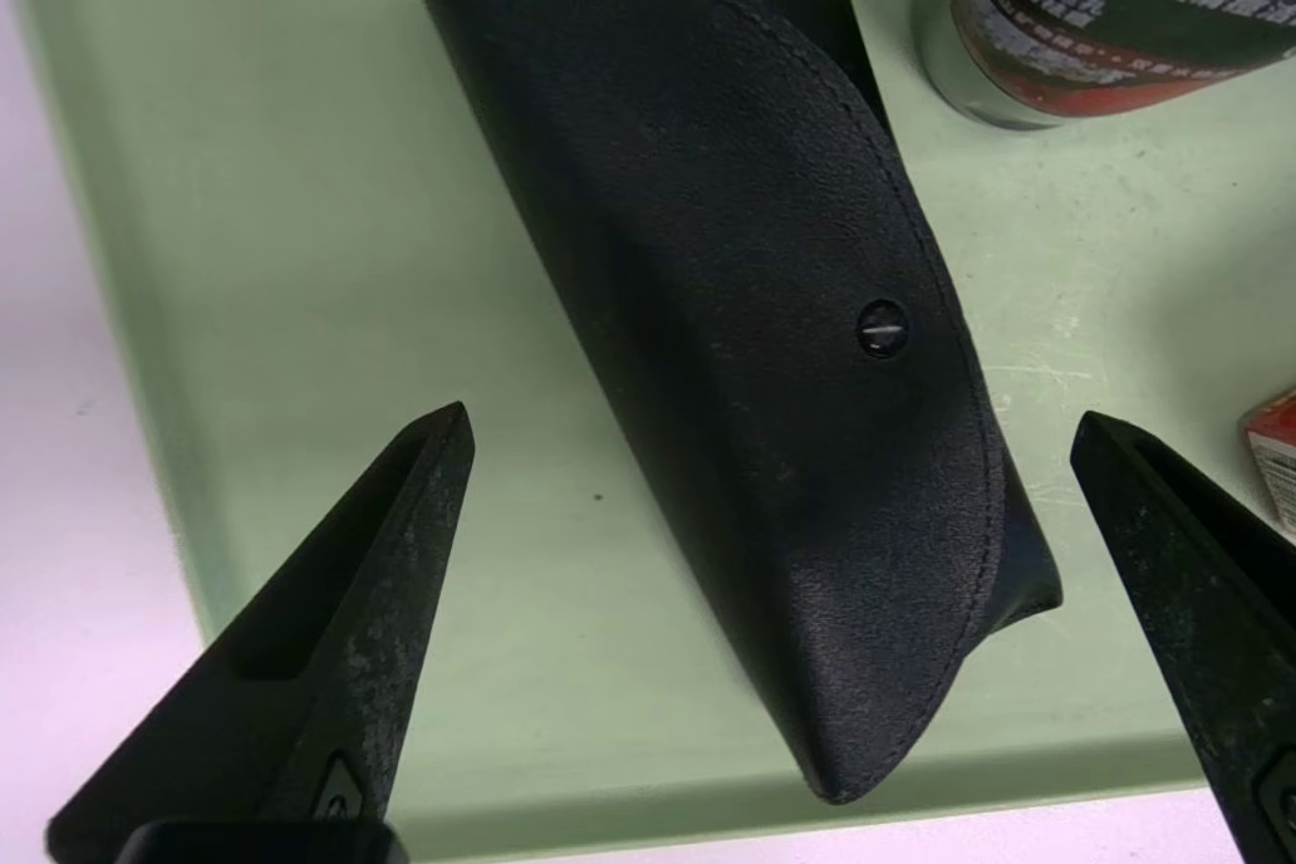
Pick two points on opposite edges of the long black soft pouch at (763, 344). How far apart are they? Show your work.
Real size ~ 6.6 cm
Endpoints: (613, 412), (943, 263)
Size in the image = sqrt((943 - 613)**2 + (412 - 263)**2) = 362 px
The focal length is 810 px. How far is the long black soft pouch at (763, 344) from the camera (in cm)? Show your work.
Distance from the camera = focal length * real size / size in the image = 810 * 6.6 / 362 = 14.8 cm
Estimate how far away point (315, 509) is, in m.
0.181
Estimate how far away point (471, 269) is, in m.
0.170
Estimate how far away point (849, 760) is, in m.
0.161
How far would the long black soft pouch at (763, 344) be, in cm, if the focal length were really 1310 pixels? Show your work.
Distance from the camera = focal length * real size / size in the image = 1310 * 6.6 / 362 = 23.9 cm
